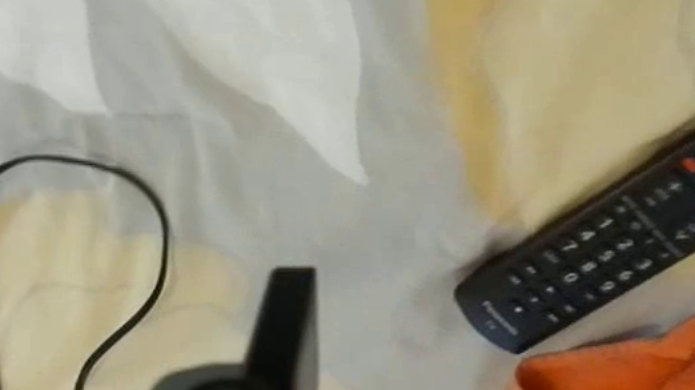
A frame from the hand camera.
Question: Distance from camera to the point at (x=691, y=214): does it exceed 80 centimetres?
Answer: no

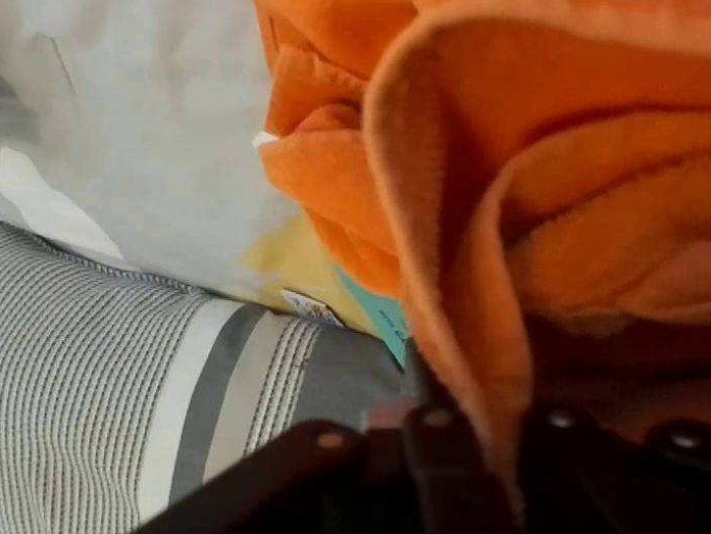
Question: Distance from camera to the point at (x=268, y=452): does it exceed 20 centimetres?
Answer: no

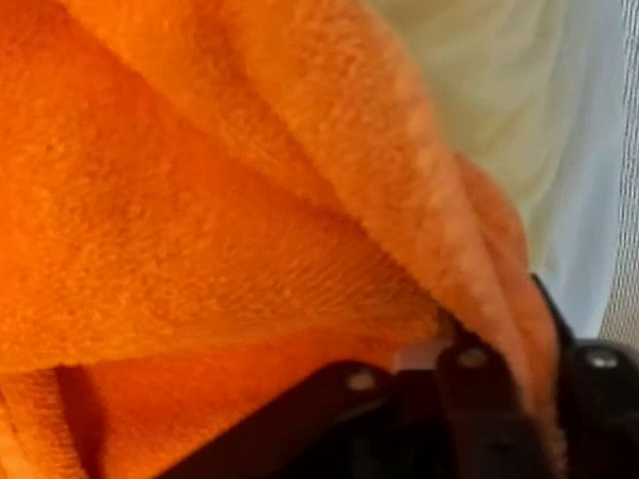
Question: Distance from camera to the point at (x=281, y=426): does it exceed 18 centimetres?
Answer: no

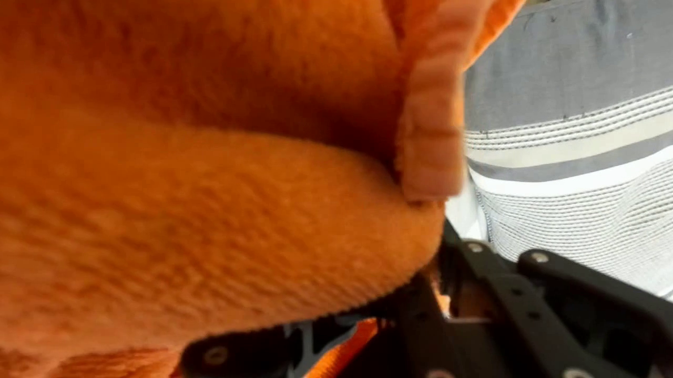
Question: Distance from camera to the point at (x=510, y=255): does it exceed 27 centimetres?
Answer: yes

